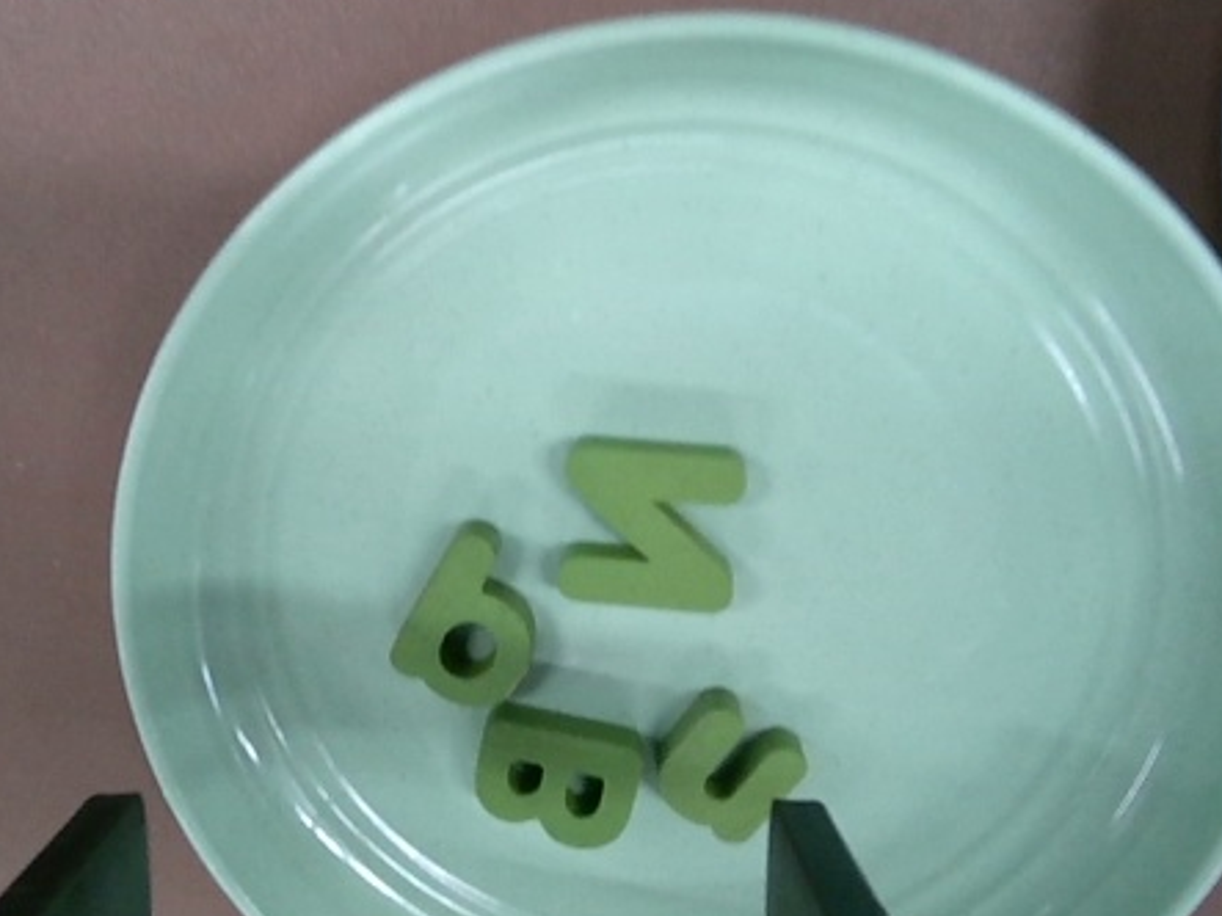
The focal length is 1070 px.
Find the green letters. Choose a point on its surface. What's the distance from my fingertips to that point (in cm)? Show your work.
Where the fingertips would meet: pixel (457, 860), depth ≈ 16.4 cm
Green letters: pixel (649, 525), depth ≈ 19.0 cm
Forward = object depth - fingertip depth = 19.0 - 16.4 = 2.6 cm
Right of the fingertips ≈ 3.2 cm
Down from the fingertips ≈ -5.0 cm
Straight-line distance = √(forward² + right² + down²) = √(2.6² + 3.2² + (-5.0)²) = 6.5 cm
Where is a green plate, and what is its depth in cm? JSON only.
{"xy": [326, 280], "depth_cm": 18.4}
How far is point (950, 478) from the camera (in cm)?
19.0
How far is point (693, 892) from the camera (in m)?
0.215
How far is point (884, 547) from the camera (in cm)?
19.5
